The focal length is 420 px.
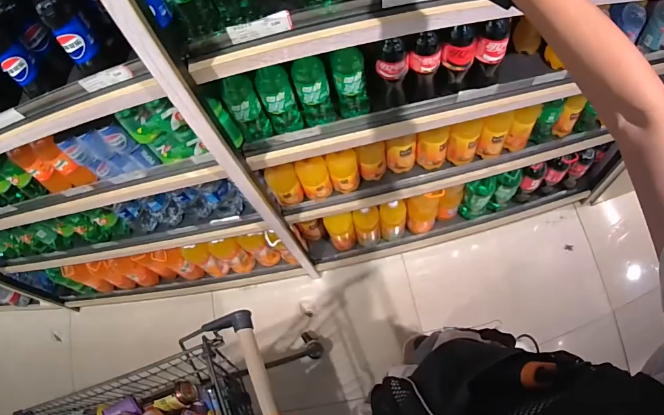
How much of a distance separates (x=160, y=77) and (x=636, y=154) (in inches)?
21.34

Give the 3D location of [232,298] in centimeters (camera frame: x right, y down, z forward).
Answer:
(-37.7, 35.2, 152.9)

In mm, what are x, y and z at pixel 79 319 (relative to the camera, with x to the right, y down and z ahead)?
(-1086, 524, 1519)

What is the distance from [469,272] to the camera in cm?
151.0

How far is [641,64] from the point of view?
0.25m

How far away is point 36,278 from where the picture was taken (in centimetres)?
134.3

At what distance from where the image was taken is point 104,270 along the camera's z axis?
4.221ft

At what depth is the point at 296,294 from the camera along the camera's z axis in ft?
5.05

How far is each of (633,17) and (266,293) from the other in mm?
1453

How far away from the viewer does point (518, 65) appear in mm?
809

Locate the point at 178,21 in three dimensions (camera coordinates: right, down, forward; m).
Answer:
(-0.223, -0.264, 0.526)

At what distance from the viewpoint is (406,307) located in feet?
4.79

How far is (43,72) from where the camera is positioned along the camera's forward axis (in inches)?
22.12

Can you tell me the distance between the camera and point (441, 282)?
151.2 centimetres
